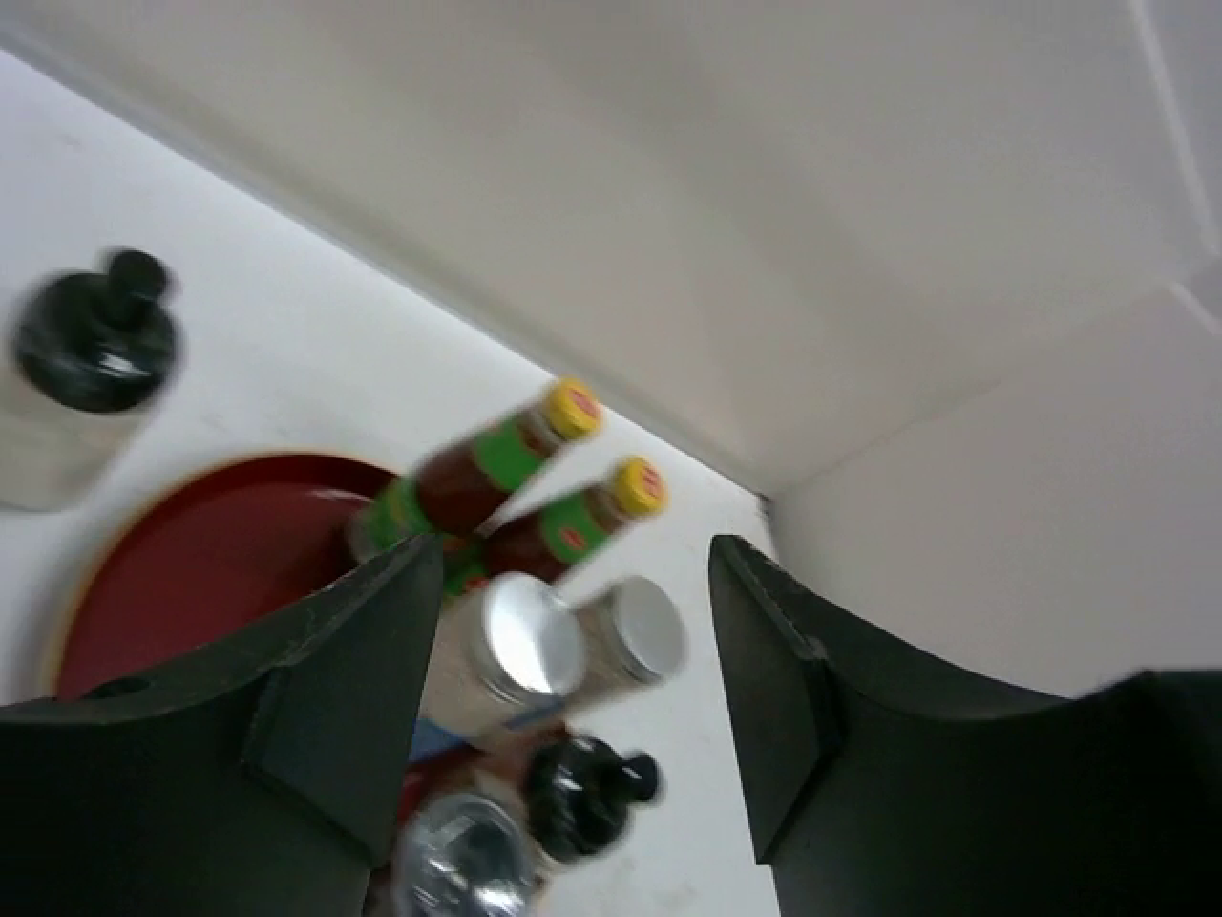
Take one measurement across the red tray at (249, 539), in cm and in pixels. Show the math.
True span ≈ 19.8 cm
Edge pixels: (67, 626), (386, 470)
Span in the image = √((386 − 67)² + (626 − 470)²) = 355 px
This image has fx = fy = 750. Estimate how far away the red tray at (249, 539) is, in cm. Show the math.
Depth = focal length × true span ÷ span in the image = 750 × 19.8 ÷ 355 = 41.8 cm
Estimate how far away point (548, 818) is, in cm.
35.4
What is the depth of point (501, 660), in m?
0.310
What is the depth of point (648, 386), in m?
0.831
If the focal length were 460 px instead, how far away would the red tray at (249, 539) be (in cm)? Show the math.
Depth = focal length × true span ÷ span in the image = 460 × 19.8 ÷ 355 = 25.7 cm
